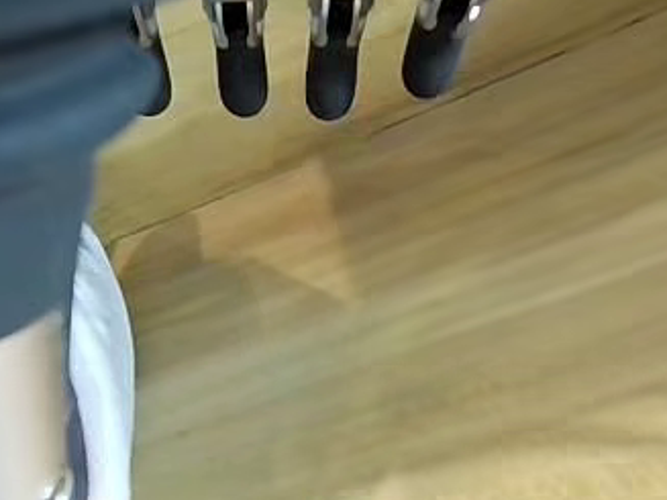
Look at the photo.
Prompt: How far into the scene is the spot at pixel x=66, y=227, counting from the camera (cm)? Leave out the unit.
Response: 6.3

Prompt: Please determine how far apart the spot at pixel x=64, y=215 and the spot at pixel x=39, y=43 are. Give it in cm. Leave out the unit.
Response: 1.8

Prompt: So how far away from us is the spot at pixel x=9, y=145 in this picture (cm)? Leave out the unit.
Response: 5.2

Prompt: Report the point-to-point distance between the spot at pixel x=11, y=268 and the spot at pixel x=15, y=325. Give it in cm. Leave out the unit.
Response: 0.7

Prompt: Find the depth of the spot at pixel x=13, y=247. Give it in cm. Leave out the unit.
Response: 5.7

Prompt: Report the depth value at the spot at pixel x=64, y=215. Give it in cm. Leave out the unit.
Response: 6.2

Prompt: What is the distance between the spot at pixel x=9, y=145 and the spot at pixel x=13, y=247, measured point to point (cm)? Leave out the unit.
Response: 1.0

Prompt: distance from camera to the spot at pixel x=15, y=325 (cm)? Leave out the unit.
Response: 6.1

